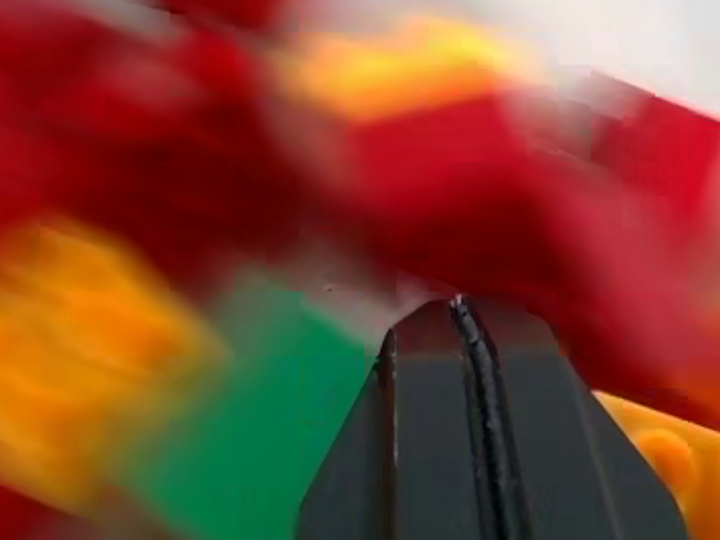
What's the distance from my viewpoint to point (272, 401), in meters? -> 0.099 m
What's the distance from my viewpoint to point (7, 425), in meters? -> 0.113 m
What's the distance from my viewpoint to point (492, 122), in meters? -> 0.106 m
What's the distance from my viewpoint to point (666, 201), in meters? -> 0.117 m
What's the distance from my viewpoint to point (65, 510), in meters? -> 0.108 m
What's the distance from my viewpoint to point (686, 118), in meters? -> 0.123 m
